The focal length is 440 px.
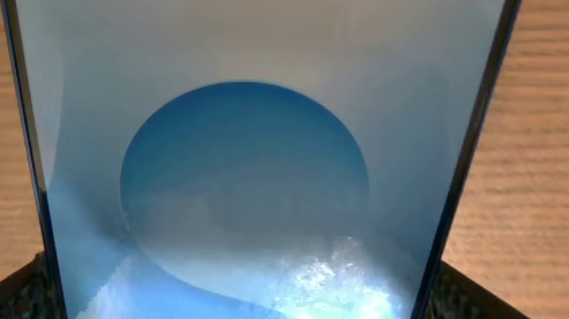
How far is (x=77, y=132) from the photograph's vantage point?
73 mm

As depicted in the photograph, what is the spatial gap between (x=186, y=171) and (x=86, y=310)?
0.04 metres

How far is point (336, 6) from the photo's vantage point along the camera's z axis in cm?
6.8

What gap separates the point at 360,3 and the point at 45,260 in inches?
3.12

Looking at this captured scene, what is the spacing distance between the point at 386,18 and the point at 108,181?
2.17 inches

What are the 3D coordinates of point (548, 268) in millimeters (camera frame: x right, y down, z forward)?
(77, 32, 138)

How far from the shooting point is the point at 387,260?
0.09m

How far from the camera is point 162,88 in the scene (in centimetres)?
7.1

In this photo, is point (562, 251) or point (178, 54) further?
point (562, 251)

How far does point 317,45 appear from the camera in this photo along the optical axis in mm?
70

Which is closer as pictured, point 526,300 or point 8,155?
point 8,155

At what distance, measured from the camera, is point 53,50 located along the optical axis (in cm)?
6.7

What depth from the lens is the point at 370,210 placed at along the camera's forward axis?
0.276 ft

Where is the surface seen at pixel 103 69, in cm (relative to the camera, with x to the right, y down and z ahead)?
(-3.0, -1.5, 6.9)

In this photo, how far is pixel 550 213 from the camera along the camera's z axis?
0.425ft

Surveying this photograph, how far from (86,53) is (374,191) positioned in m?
0.06

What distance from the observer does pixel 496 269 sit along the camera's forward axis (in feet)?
0.45

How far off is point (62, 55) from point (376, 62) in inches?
2.02

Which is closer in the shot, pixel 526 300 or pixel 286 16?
pixel 286 16

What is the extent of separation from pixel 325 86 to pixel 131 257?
5.0 cm

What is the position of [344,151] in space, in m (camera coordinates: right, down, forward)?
(0.010, -0.002, 0.079)

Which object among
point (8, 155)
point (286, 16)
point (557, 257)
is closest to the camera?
point (286, 16)

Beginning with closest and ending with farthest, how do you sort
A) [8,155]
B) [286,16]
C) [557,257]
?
[286,16]
[8,155]
[557,257]
